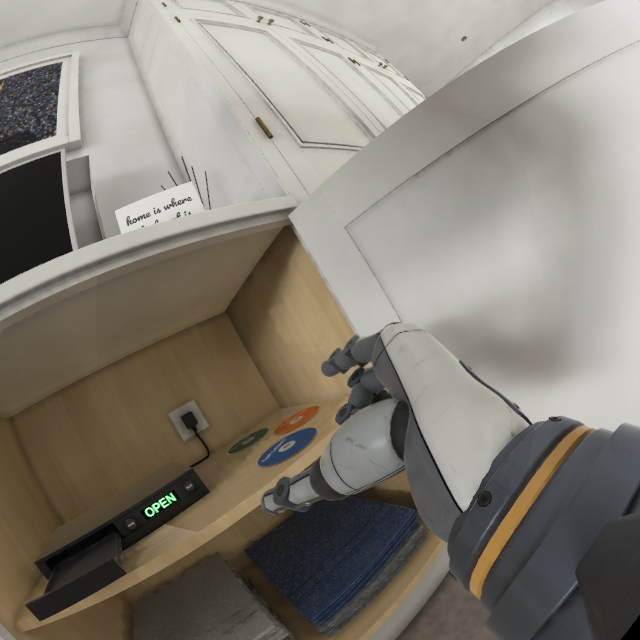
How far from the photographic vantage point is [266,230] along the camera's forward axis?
0.47 meters

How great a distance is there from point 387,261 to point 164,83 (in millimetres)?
1004

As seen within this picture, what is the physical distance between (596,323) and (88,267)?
60.9cm

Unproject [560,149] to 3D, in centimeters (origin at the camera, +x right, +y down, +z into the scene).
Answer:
(27.5, -19.5, 20.1)

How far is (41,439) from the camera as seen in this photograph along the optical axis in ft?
1.40

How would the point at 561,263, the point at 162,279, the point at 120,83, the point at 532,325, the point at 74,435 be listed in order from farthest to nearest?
the point at 120,83 → the point at 74,435 → the point at 162,279 → the point at 532,325 → the point at 561,263

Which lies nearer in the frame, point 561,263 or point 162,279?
point 561,263

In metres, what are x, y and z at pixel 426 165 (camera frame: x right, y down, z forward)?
(0.130, -0.189, 0.297)

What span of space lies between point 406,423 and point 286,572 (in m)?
0.60

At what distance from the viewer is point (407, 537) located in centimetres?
43.2

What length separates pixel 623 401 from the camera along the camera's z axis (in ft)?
0.71

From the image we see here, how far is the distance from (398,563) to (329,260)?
1.881 feet

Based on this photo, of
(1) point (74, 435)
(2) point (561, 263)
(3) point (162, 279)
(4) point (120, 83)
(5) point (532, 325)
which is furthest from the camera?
(4) point (120, 83)

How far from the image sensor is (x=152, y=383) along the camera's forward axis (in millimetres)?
654

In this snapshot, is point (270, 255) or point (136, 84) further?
point (136, 84)

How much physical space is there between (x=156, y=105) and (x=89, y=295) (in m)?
0.92

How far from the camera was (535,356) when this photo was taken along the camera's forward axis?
28.7cm

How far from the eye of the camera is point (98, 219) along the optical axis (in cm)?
66.0

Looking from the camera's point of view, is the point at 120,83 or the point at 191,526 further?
the point at 120,83

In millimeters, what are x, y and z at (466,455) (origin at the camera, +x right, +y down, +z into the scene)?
(38, 36, 62)

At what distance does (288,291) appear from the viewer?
0.59 metres

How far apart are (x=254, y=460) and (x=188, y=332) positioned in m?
0.45

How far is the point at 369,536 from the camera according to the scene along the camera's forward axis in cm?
44.2
